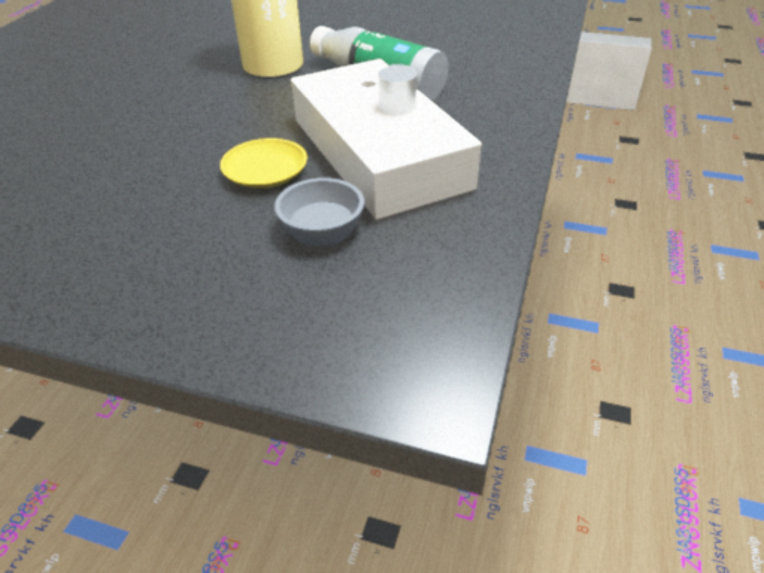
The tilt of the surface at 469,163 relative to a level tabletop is 90 deg.
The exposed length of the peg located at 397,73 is 1 inch.
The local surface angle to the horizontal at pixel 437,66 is 90 deg.
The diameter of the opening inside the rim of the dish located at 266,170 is 3 inches.
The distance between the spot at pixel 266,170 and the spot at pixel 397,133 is 5 inches.
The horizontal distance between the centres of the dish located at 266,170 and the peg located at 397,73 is 5 inches.
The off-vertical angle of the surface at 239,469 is 90 deg.
